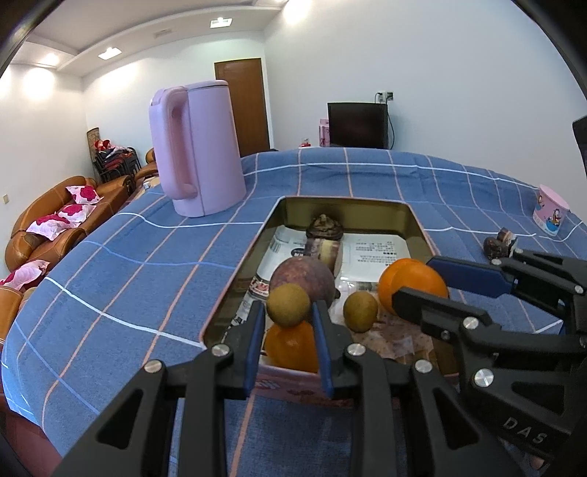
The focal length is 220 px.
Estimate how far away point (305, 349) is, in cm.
11.7
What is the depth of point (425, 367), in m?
0.062
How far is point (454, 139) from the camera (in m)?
0.946
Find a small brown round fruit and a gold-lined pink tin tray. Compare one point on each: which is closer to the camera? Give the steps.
Small brown round fruit: pixel (288, 305), depth ≈ 11.3 cm
Gold-lined pink tin tray: pixel (414, 225), depth ≈ 19.8 cm
Comparison: 11.3 < 19.8
Answer: small brown round fruit
